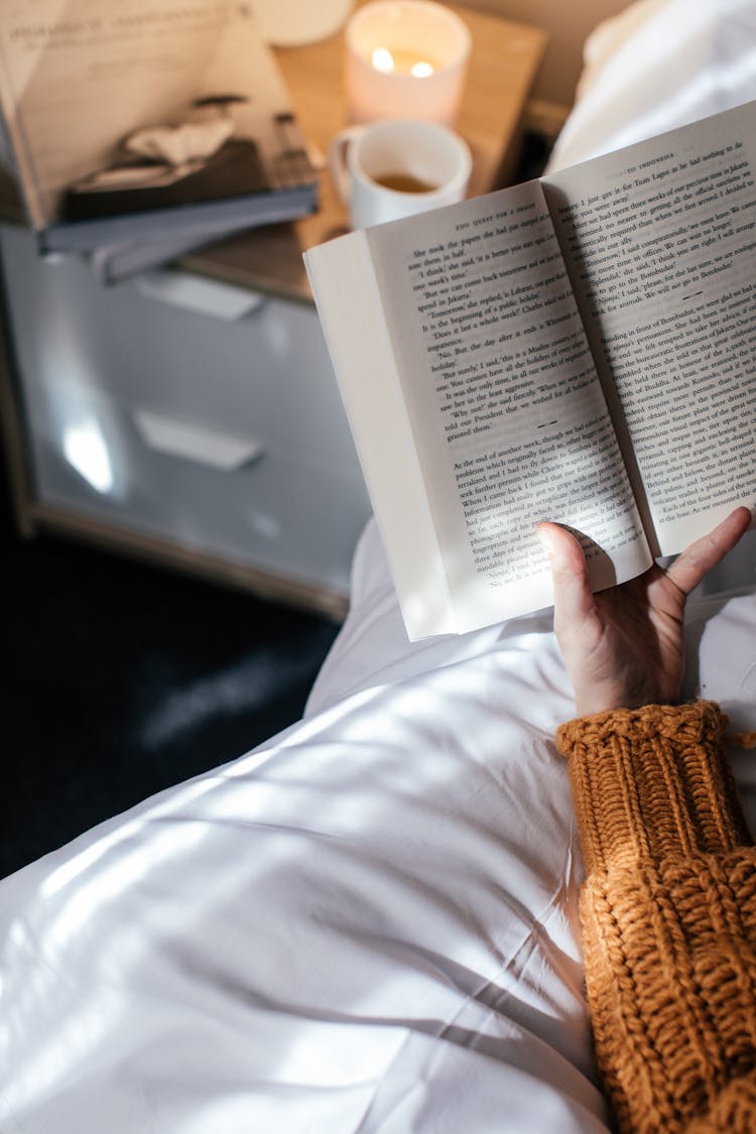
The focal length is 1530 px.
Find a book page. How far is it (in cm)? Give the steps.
Pixel: (502, 399)
Opposite edges: (458, 209), (546, 604)
Size in pixels = √((546 - 458)² + (604 - 209)²) = 405 px
Physical size ≈ 21.7 cm
Distance = focal length × physical size / size in pixels = 1530 × 21.7 / 405 = 82.0 cm
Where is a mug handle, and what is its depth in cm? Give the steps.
Pixel: (342, 160)
Opposite edges: (343, 203), (347, 126)
Size in pixels = √((347 - 343)² + (203 - 126)²) = 77 px
Physical size ≈ 5.4 cm
Distance = focal length × physical size / size in pixels = 1530 × 5.4 / 77 = 107.3 cm
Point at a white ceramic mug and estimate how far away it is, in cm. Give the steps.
Pixel: (398, 169)
Opposite edges: (331, 175), (472, 161)
Size in pixels = √((472 - 331)² + (175 - 161)²) = 142 px
Physical size ≈ 9.7 cm
Distance = focal length × physical size / size in pixels = 1530 × 9.7 / 142 = 104.5 cm
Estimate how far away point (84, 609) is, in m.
1.388
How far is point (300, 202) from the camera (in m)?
1.061
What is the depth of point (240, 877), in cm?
80.8
